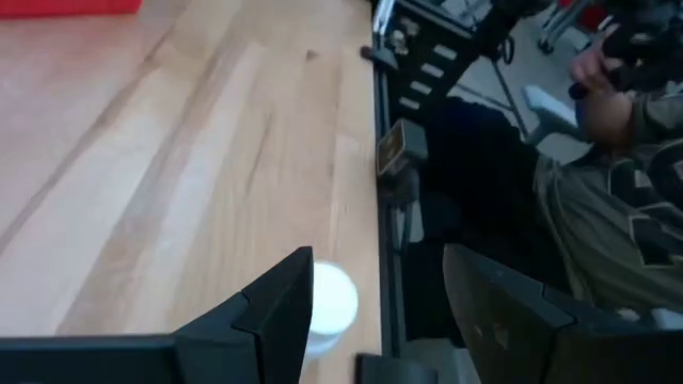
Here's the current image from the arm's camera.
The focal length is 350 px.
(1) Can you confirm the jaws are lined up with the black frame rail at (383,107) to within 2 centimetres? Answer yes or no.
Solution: No.
